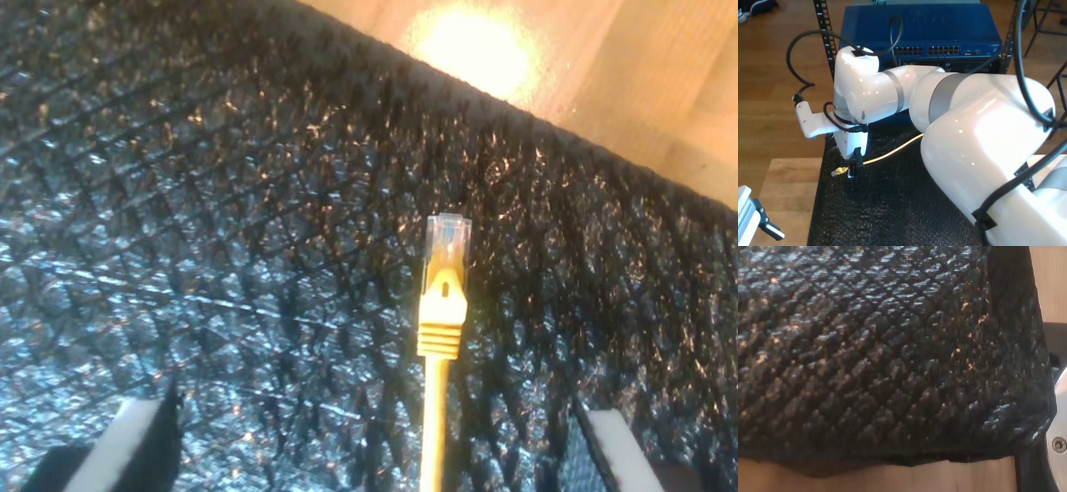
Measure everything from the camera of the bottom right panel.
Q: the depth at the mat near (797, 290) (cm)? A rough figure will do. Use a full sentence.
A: Measured from the camera, the mat near (797, 290) is 23 centimetres away.
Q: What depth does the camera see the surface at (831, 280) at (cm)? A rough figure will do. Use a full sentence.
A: From where the picture was taken, the surface at (831, 280) is about 23 centimetres away.
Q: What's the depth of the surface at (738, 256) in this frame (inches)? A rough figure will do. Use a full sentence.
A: The surface at (738, 256) lies at roughly 9 inches from the camera.
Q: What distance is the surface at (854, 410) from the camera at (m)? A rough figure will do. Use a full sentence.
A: From the viewpoint of this photo, the surface at (854, 410) is 0.22 metres away.
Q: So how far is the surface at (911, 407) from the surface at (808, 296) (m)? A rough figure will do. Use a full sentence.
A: The estimated distance from the surface at (808, 296) to the surface at (911, 407) is 0.06 metres.
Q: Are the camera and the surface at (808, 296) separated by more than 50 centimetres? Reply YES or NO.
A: NO.
